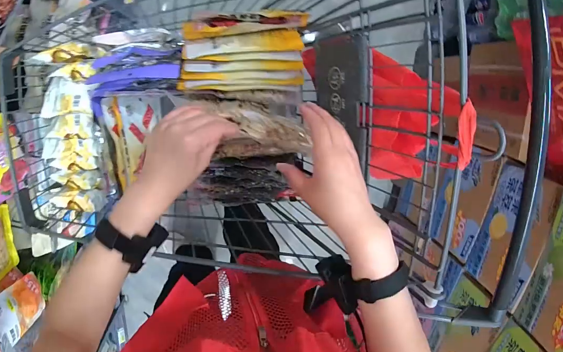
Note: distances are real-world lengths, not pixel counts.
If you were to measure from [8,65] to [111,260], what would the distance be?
0.457 metres

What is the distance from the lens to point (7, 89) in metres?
0.423

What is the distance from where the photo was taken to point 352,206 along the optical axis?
319 millimetres

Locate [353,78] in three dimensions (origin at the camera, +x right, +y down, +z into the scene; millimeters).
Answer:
(117, -157, 501)

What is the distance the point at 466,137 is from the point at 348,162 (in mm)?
135

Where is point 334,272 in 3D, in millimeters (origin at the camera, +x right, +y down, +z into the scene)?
(60, 106, 349)

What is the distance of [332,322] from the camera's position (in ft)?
1.490

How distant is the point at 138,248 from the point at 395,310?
0.290m

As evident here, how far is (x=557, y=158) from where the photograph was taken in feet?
1.863

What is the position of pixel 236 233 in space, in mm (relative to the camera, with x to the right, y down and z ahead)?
(-176, 223, 1247)

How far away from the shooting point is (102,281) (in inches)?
11.31

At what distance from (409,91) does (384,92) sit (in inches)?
1.51

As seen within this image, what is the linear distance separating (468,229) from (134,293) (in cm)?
138.6

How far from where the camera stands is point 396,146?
0.512 metres

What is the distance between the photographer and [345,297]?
13.34 inches

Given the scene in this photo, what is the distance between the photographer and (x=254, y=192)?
2.225 ft

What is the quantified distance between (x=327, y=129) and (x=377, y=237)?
12.5cm

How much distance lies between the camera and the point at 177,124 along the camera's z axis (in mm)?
325
